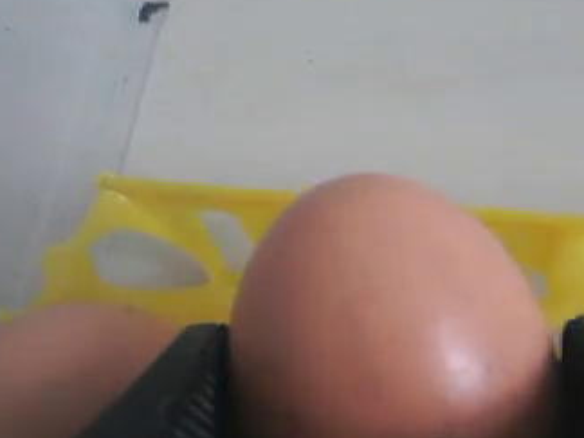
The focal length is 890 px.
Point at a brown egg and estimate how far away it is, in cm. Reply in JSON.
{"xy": [393, 363], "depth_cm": 9.6}
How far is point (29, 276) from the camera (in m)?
0.212
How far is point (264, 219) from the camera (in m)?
0.171
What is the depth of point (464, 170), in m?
0.208
